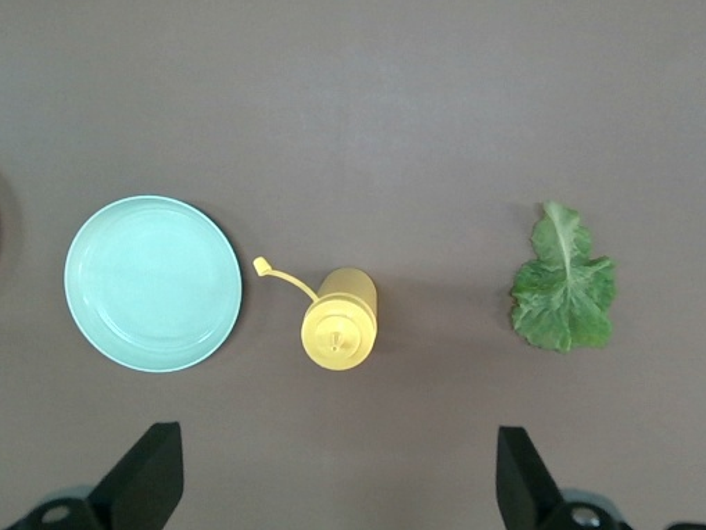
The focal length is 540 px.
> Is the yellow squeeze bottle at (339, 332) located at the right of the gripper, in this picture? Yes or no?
no
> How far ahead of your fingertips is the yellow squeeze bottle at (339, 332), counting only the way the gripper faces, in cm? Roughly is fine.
27
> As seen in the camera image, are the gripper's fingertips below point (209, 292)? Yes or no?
yes
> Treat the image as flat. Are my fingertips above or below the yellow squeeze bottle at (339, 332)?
below
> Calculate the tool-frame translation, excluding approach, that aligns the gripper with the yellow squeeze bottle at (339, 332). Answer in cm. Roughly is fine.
2 left, 4 down
